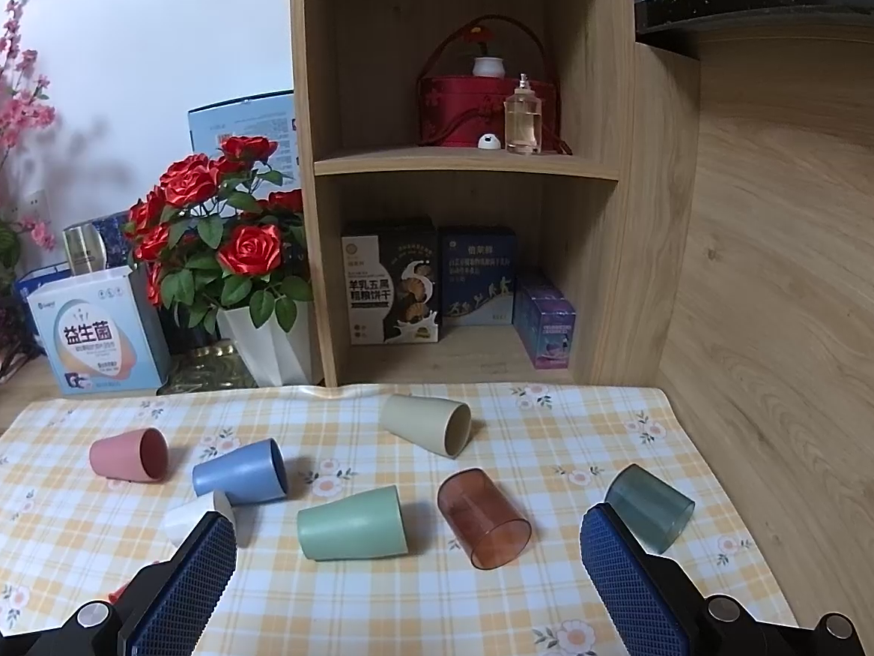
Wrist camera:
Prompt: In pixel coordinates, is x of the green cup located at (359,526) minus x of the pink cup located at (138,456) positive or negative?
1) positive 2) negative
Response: 1) positive

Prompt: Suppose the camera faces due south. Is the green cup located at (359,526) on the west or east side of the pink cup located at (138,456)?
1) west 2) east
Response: 1) west

